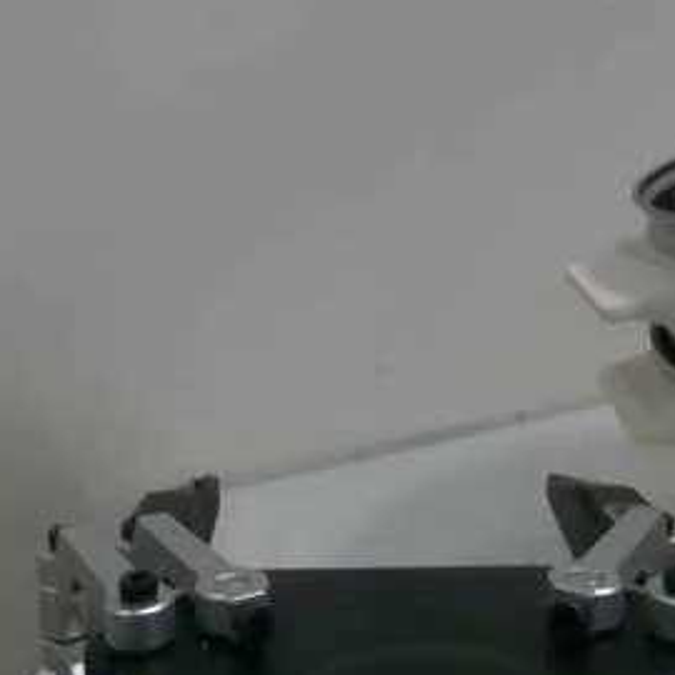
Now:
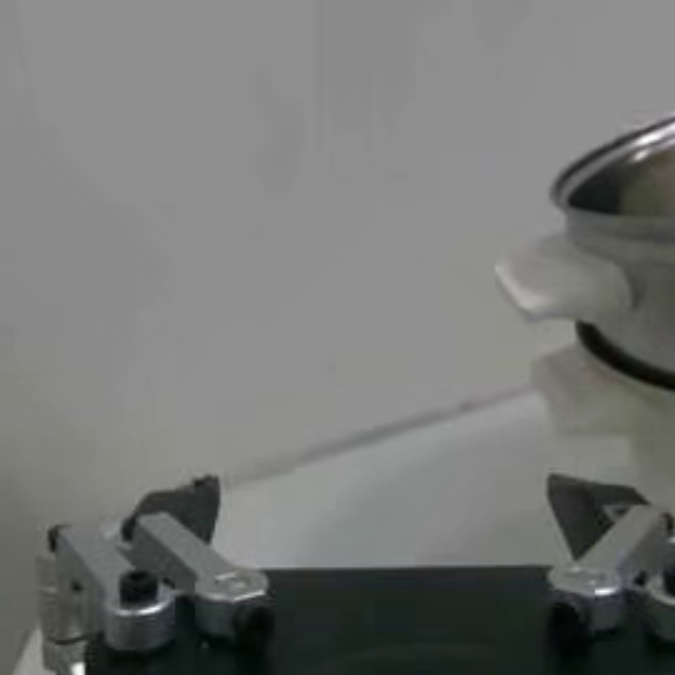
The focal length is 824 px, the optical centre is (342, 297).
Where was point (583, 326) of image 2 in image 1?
[660, 333]
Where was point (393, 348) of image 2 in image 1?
[450, 352]
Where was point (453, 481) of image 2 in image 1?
[504, 489]
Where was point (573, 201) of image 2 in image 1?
[657, 203]
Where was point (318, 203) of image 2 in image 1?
[385, 200]
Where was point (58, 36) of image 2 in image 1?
[140, 18]
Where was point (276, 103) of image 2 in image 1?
[349, 96]
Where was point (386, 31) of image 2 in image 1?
[465, 29]
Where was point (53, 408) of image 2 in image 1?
[107, 387]
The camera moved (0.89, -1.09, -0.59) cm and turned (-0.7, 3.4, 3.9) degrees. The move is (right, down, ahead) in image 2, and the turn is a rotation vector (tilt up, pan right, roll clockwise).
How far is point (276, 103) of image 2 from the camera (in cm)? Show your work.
Match in image 1: (349, 96)
Lens distortion: small
With the camera's turn undone = (349, 96) rotated by (0.7, -3.4, -3.9) degrees = (286, 87)
Disparity in y = 87 - 103 = -16 px
Pixels from centre = 87 - 297 = -210 px
Depth = (focal length × move down - pixels from centre × move ahead) / disparity = (824 × (-1.09) - (-210) × (-0.59)) / (-16) = (-898.16 - 123.9) / (-16) = -1022.06 / (-16) = 63.9 cm
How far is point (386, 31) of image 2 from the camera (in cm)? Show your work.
Match in image 1: (465, 29)
Lens distortion: small
With the camera's turn undone = (465, 29) rotated by (0.7, -3.4, -3.9) degrees = (397, 14)
Disparity in y = 14 - 31 = -17 px
Pixels from centre = 14 - 297 = -283 px
Depth = (focal length × move down - pixels from centre × move ahead) / disparity = (824 × (-1.09) - (-283) × (-0.59)) / (-17) = (-898.16 - 166.97) / (-17) = -1065.13 / (-17) = 62.7 cm
